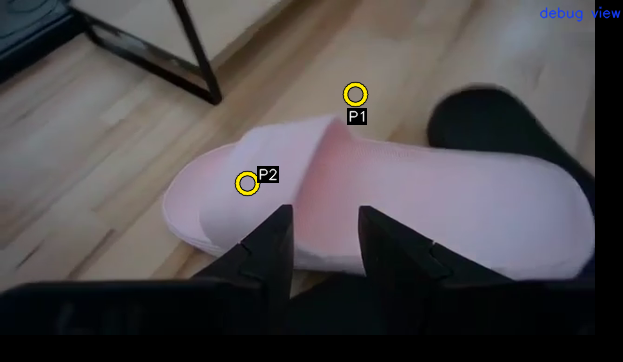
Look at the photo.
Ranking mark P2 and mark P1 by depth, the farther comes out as mark P1.
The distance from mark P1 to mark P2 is 17.2 centimetres.
